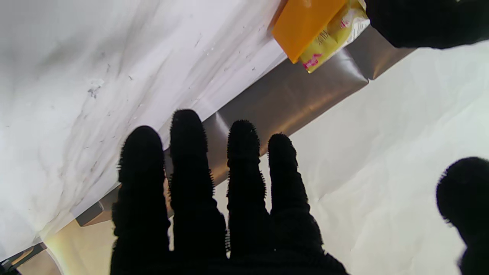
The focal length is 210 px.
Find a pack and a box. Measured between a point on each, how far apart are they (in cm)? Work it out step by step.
Pack: pixel (329, 41), depth ≈ 27.5 cm
Box: pixel (306, 23), depth ≈ 27.1 cm
Gap across the image ≈ 3.8 cm
Depth gap = 27.5 - 27.1 = 0.4 cm
Distance = √(gap across the image² + depth gap²) = √(3.8² + 0.4²) = 3.8 cm
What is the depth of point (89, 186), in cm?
44.8
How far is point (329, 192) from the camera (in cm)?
56.8
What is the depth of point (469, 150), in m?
0.550
